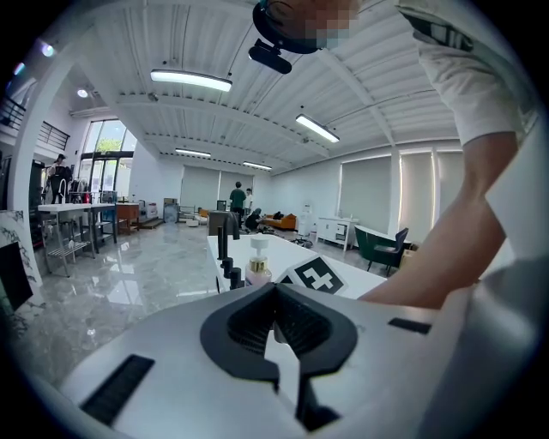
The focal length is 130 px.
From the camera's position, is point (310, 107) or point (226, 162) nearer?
point (310, 107)

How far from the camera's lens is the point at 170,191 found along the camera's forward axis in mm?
4465

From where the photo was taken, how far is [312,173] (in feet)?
15.345

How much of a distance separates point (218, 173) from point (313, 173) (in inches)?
150.88

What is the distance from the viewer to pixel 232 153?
14.305ft

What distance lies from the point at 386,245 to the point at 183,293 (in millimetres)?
3431

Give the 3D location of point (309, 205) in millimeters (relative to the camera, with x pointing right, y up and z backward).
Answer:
(1377, 539, -4770)

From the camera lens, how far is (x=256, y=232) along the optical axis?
434.4 cm

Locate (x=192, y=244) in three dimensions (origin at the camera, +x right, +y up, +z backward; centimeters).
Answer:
(-180.0, -56.8, -261.9)

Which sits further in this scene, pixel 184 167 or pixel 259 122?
pixel 184 167

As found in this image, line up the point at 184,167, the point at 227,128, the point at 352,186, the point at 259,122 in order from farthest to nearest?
the point at 184,167 → the point at 352,186 → the point at 227,128 → the point at 259,122

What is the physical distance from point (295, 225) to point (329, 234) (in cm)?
212.6

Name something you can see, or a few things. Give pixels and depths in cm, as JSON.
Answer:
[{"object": "bottle", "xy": [258, 261], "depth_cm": 26.1}]

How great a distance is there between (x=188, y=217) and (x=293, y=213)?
14.562ft

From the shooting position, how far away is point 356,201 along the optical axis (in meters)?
3.366

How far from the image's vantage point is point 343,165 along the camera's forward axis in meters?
3.695

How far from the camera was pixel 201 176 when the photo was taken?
15.581 ft

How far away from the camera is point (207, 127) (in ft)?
9.219
